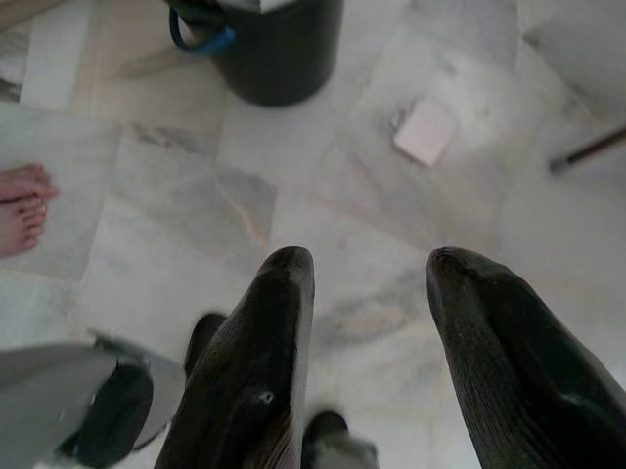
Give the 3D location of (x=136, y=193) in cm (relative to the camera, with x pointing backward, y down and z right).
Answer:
(-66.9, -6.0, -29.6)

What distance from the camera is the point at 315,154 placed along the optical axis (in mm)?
683

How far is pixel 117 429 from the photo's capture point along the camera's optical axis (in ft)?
0.977

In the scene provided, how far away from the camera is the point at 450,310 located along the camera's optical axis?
0.087 m

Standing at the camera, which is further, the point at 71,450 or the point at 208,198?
the point at 208,198

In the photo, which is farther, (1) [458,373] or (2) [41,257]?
(2) [41,257]

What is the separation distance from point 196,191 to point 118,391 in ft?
1.372

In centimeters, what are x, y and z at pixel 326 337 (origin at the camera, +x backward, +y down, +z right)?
(-63.3, 17.2, 2.3)

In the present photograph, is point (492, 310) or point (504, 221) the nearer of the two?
point (492, 310)

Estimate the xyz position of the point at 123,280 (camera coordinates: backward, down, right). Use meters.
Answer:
(-0.647, 0.084, -0.307)

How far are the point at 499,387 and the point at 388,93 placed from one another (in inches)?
27.44

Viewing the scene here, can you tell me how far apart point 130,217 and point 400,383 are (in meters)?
0.516

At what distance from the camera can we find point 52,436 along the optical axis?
253 millimetres

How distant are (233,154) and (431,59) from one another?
15.54 inches

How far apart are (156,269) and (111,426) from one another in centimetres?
38.0

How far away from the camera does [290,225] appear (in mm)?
664

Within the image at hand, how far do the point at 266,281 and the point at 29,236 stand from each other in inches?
28.17

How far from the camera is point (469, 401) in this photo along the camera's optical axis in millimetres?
78

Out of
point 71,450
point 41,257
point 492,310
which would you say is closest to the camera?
point 492,310

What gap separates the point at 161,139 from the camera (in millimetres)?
689

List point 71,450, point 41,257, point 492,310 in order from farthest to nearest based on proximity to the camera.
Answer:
point 41,257 → point 71,450 → point 492,310

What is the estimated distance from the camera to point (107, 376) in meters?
0.294

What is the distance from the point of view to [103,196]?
2.190 feet
